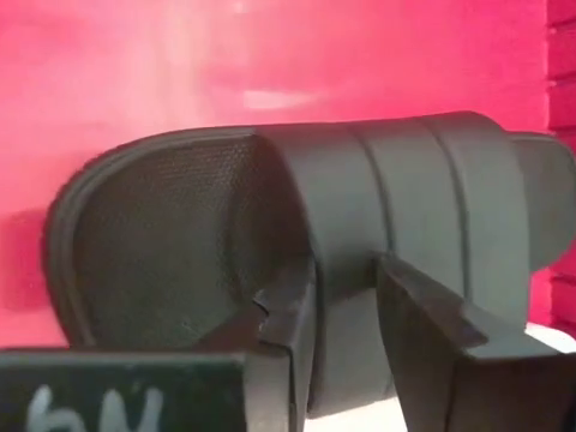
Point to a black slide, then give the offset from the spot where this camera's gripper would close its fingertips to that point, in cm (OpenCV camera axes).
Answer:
(282,216), offset (-1.7, -1.8, 0.6)

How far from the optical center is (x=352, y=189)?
107mm

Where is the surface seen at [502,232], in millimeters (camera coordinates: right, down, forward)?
(70, 5, 122)

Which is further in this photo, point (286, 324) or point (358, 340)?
point (358, 340)

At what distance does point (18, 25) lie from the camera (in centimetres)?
14.2

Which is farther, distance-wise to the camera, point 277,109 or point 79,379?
point 277,109

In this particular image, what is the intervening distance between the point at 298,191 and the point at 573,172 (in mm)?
190

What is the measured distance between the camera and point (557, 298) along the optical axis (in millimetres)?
244

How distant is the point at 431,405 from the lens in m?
0.068

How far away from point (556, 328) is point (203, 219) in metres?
0.244

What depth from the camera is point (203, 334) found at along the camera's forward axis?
138 millimetres

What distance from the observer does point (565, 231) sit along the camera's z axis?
0.213m

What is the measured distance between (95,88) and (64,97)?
0.012 m

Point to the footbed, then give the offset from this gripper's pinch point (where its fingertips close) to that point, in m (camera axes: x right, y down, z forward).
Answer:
[163,240], offset (-0.057, -0.010, 0.023)

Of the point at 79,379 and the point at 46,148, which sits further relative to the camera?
the point at 46,148

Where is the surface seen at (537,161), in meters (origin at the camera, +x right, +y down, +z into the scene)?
(0.131, -0.029, 0.197)

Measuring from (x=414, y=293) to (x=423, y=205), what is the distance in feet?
0.134

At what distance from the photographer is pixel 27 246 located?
145 mm

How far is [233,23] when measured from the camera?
0.172m
